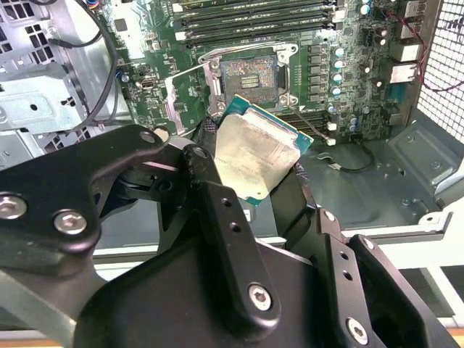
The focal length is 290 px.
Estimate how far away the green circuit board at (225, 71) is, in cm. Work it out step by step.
True size: about 27.6 cm
Edge pixels: (121, 71), (380, 71)
Size in the image = 380 - 121 = 259 px
Depth = focal length * true size / size in the image = 290 * 27.6 / 259 = 30.9 cm
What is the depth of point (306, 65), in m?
0.300
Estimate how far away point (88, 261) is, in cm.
6.2
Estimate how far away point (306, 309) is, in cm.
7.4
